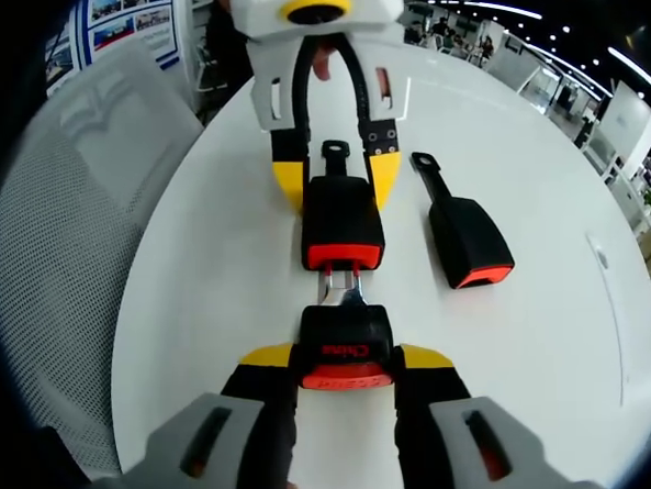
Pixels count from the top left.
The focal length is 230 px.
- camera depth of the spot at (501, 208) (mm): 198
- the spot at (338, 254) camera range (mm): 140
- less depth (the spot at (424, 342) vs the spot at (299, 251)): spot at (424, 342)
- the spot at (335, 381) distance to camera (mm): 101
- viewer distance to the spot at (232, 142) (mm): 244
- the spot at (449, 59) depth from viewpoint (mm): 833
